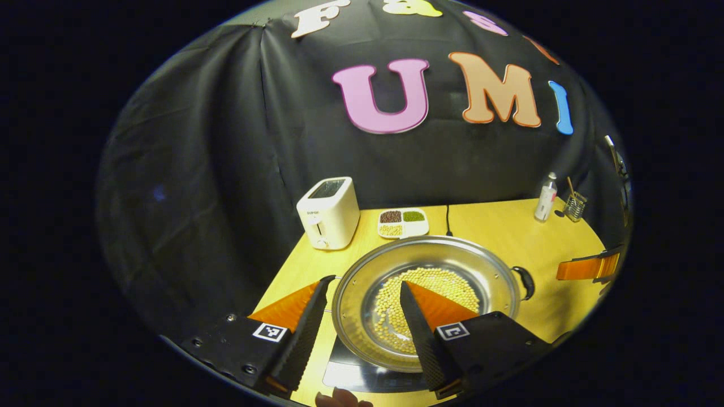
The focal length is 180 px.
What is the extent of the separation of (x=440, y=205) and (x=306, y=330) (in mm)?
626

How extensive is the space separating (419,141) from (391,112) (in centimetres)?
12.9

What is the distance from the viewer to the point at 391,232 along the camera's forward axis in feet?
1.639

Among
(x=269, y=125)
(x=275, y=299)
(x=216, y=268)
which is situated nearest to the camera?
(x=275, y=299)

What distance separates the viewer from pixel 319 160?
593 mm

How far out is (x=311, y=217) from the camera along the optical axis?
1.386ft

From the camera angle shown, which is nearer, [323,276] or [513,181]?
[323,276]

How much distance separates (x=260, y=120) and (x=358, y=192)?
0.492 metres

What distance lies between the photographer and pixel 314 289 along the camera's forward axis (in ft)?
0.397

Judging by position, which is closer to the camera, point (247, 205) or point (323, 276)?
point (323, 276)

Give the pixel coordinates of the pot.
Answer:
[392,285]

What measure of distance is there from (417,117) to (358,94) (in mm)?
193

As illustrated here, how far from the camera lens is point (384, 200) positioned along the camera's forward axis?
2.085 feet

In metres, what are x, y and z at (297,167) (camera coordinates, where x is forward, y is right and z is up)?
(0.618, -0.239, 0.164)

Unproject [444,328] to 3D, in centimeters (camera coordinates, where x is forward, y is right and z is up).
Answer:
(6.0, 3.9, -6.6)

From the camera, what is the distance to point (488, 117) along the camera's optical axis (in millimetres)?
386

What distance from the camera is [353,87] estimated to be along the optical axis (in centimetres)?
43.1

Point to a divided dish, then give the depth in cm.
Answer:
(403, 221), 53.5 cm

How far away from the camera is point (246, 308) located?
1.633 ft

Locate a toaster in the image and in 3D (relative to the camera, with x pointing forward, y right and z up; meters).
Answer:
(329, 212), at (0.414, -0.077, -0.015)
